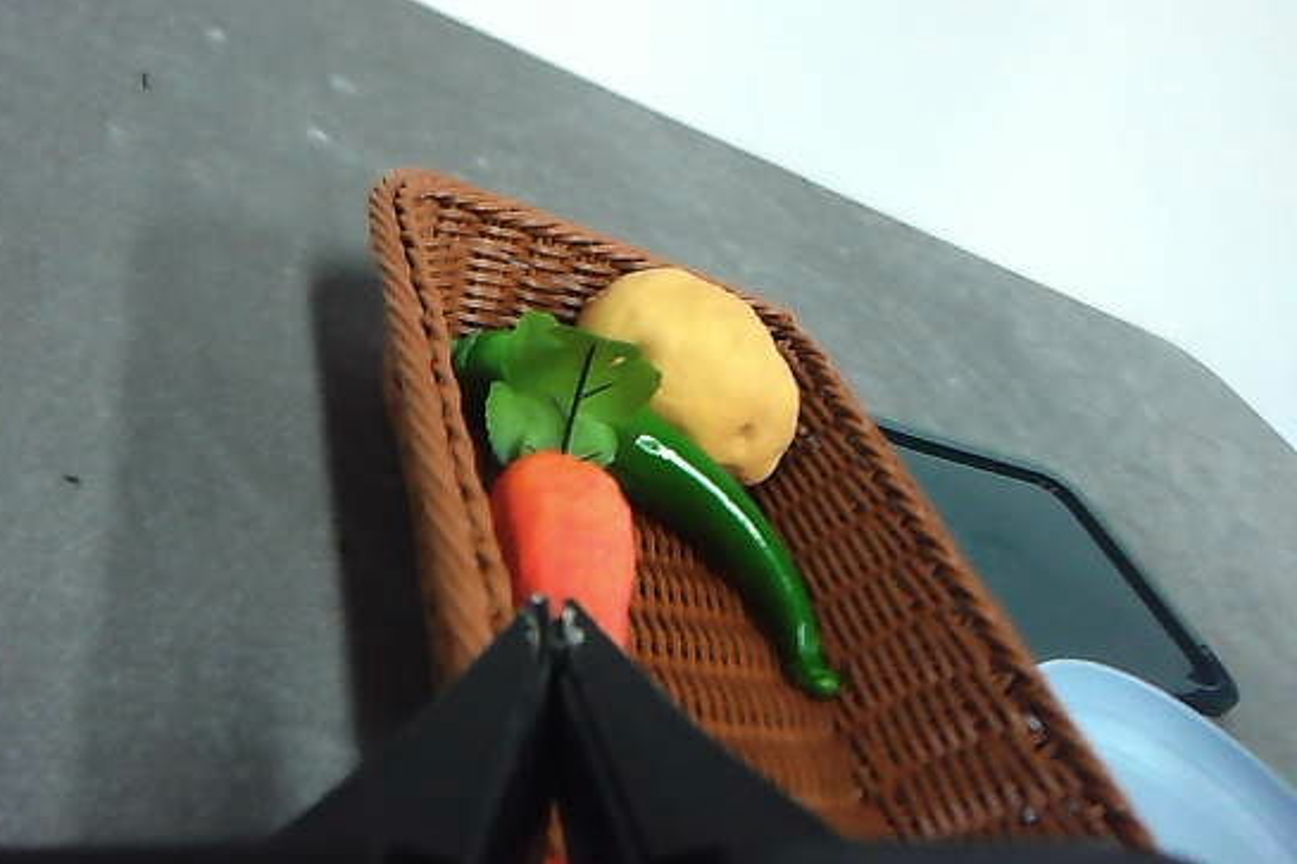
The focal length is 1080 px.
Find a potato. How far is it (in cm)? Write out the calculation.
Location: (700, 367)
Opposite edges: (631, 274), (785, 453)
Span in pixels = √((785 − 631)² + (453 − 274)²) = 236 px
True span ≈ 8.5 cm
Depth = focal length × true span / span in pixels = 1080 × 8.5 / 236 = 38.9 cm
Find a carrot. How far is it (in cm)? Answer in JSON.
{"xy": [567, 529], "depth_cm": 28.3}
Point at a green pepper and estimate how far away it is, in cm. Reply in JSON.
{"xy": [724, 524], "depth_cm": 35.7}
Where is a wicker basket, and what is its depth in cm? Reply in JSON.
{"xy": [917, 679], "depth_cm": 33.6}
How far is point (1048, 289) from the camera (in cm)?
105.8
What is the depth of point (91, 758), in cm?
22.6
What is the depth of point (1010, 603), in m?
0.491
